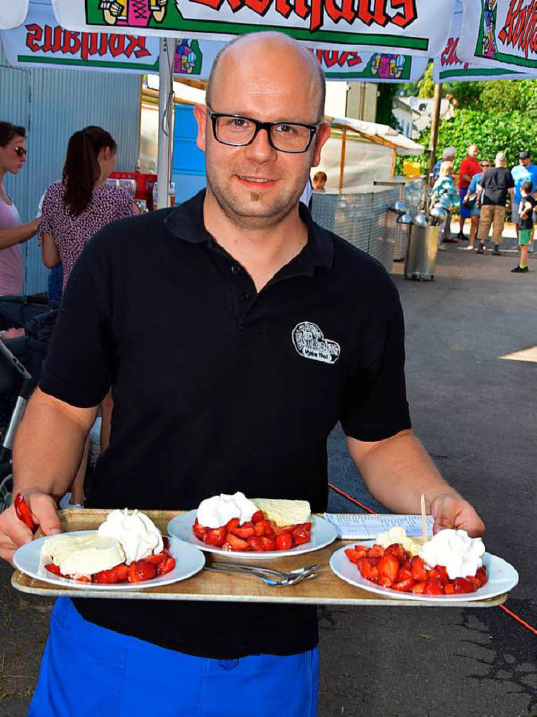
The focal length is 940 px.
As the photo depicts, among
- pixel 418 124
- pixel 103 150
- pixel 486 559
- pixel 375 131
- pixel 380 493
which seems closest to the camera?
pixel 486 559

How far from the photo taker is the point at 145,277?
236 cm

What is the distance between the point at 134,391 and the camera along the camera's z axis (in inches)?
92.0

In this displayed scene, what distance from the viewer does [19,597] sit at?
17.1 ft

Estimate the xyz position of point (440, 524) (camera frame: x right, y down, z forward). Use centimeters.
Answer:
(42, 40, 230)

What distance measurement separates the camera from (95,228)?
20.7ft

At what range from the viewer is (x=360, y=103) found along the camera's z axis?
36688mm

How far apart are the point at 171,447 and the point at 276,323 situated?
1.32 ft

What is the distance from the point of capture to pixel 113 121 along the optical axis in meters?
16.6

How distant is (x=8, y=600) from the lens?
5.16 meters

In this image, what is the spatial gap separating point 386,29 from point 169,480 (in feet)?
12.2

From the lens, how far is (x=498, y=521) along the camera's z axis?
6.79 m

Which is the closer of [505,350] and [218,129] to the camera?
[218,129]

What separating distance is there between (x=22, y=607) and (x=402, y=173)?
123 feet

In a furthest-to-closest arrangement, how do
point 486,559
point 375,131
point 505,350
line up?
point 375,131 → point 505,350 → point 486,559

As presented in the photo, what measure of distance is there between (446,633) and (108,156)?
151 inches

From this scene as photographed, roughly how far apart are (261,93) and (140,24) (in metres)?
3.07

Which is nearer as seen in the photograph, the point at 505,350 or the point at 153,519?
the point at 153,519

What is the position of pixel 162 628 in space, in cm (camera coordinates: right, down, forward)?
(-25, 64, 224)

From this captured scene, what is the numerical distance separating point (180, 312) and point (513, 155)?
39.0m

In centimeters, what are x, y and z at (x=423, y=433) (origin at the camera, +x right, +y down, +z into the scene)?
(146, 70, 892)

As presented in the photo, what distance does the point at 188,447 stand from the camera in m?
2.33
